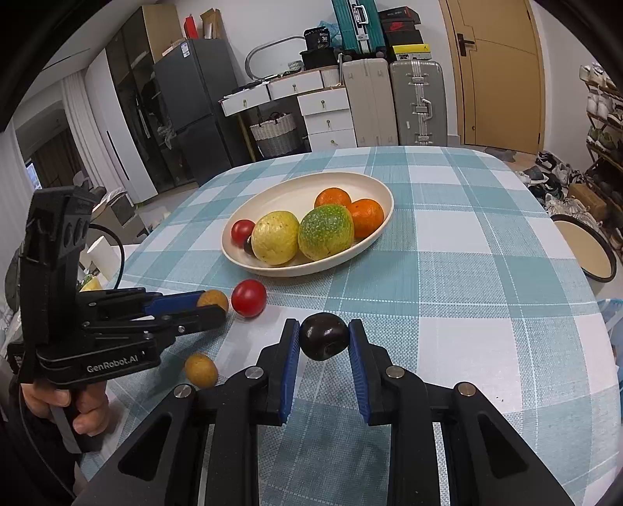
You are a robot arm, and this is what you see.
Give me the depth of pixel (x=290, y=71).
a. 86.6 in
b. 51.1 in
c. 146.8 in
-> b
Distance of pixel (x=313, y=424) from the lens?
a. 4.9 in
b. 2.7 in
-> a
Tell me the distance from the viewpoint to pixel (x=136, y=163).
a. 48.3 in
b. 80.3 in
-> b
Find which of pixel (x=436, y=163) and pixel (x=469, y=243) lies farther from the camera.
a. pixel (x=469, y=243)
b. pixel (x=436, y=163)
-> b
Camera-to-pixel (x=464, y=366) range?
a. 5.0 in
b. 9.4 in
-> a
